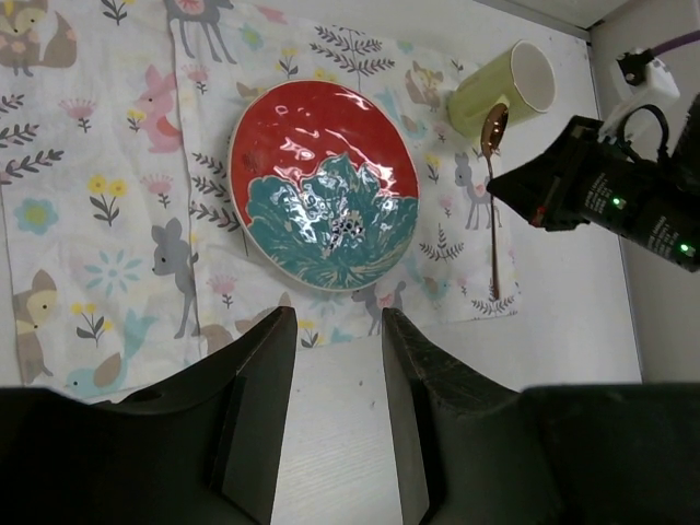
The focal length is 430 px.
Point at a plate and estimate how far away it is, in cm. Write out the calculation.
Pixel: (324, 181)
Edge pixels: (254, 102), (393, 265)
Span in the image = √((393 − 254)² + (265 − 102)²) = 214 px
True span ≈ 21.0 cm
Depth = focal length × true span ÷ span in the image = 430 × 21.0 ÷ 214 = 42.2 cm
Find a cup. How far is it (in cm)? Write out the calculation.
Pixel: (516, 79)
Edge pixels: (482, 67), (520, 121)
Span in the image = √((520 − 482)² + (121 − 67)²) = 66 px
True span ≈ 7.7 cm
Depth = focal length × true span ÷ span in the image = 430 × 7.7 ÷ 66 = 50.2 cm
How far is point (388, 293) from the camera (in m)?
0.473
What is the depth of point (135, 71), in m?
0.361
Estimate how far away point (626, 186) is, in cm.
33.1
